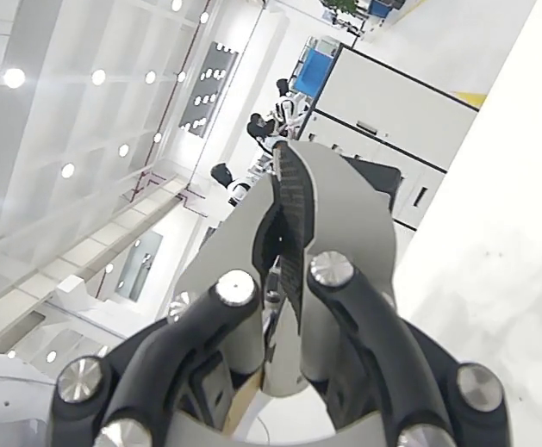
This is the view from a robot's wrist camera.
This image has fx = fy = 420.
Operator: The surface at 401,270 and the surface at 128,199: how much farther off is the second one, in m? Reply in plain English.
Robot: Just about 6.10 m.
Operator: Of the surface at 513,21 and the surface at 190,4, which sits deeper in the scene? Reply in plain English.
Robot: The surface at 190,4, by depth.
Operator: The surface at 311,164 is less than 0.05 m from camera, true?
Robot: nope
